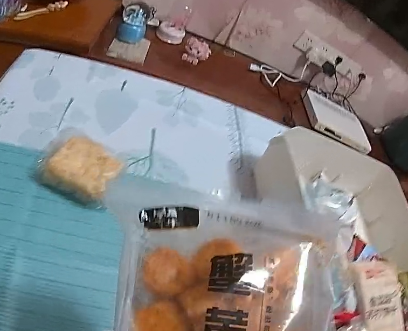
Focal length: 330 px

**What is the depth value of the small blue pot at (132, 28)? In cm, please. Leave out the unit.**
106.0

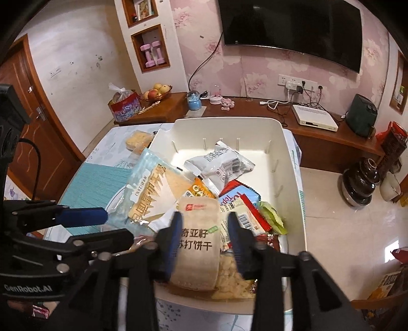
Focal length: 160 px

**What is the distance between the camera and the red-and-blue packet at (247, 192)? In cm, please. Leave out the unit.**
23.7

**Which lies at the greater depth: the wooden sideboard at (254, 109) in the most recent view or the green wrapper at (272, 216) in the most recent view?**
wooden sideboard

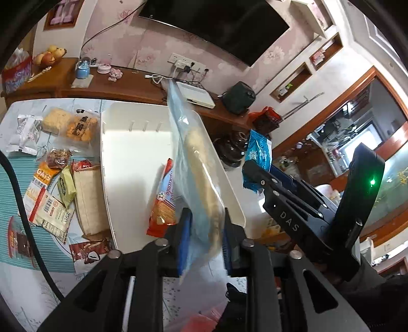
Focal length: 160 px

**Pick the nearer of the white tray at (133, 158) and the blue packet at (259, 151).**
blue packet

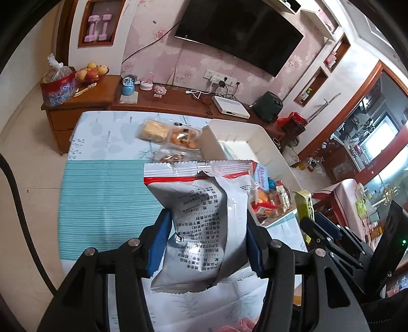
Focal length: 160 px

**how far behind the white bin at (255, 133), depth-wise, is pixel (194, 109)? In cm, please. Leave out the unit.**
57.9

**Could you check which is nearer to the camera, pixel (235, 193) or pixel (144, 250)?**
pixel (144, 250)

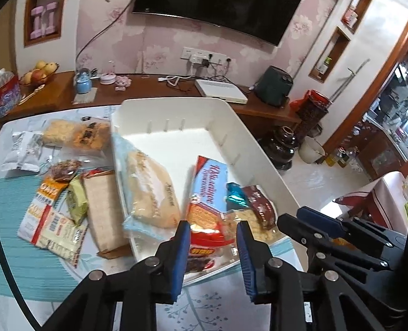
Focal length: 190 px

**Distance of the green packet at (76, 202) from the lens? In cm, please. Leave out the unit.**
21.9

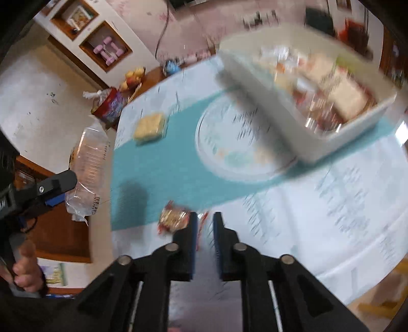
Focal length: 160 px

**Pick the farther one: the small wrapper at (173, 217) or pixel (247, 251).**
small wrapper at (173, 217)

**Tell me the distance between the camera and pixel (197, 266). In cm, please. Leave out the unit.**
20.3

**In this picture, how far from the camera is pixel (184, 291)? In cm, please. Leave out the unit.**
19.5

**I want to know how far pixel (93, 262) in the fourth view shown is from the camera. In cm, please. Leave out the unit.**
5.4

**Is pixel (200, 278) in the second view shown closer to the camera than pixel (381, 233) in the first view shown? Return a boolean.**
True

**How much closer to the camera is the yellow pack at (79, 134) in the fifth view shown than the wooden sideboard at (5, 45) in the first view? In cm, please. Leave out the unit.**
48.2

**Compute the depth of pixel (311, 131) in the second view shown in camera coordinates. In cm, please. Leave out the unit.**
80.7

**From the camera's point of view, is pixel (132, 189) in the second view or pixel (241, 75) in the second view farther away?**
pixel (241, 75) in the second view

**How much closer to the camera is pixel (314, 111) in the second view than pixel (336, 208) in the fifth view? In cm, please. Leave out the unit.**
58.8

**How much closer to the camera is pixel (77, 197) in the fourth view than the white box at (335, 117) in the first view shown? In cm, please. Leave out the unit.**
108.4

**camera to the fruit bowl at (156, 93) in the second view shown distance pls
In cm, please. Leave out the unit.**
97.2

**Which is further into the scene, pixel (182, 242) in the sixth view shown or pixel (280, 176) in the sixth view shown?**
pixel (280, 176) in the sixth view shown

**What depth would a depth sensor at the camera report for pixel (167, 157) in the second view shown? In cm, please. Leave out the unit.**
33.2

